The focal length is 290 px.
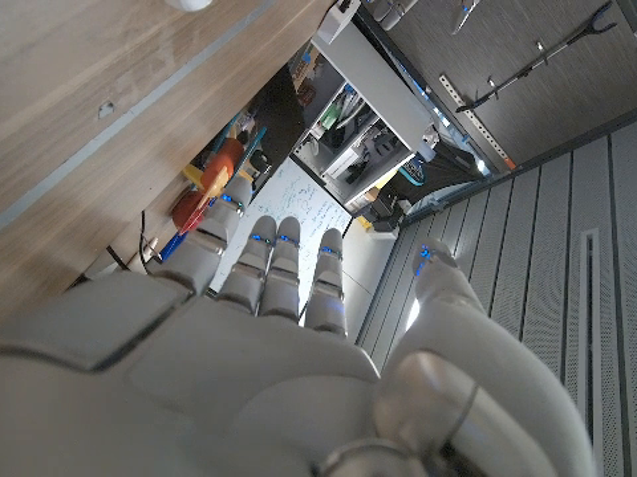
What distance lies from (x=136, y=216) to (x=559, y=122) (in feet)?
6.81

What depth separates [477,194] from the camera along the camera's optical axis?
216.1 centimetres

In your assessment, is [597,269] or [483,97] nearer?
[597,269]

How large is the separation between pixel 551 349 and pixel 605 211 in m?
0.68

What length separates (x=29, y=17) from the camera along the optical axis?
0.535 feet

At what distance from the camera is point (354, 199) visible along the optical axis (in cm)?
216.1

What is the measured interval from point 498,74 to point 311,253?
147.3 centimetres

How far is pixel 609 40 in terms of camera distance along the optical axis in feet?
4.15

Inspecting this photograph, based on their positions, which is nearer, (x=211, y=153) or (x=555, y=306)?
(x=211, y=153)

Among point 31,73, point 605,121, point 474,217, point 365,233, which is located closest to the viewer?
point 31,73

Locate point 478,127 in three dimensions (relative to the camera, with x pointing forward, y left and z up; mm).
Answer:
(1780, -1003, 638)

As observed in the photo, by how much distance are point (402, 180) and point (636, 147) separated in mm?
1202

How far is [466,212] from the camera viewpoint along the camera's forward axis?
2.15 m

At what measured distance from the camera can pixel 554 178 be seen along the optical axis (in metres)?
1.65

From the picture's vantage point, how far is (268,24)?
463mm

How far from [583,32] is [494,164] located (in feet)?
2.51

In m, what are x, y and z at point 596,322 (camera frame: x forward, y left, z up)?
(1.112, -1.136, -0.318)

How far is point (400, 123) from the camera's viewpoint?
5.329 feet

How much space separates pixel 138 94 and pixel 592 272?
5.548ft

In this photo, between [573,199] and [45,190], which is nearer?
[45,190]

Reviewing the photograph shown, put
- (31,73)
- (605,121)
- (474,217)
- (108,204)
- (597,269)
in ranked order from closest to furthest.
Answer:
(31,73) < (108,204) < (597,269) < (605,121) < (474,217)

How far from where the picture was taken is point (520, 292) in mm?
1463

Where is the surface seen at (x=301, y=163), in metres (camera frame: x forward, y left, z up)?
(2.074, 0.107, 0.481)
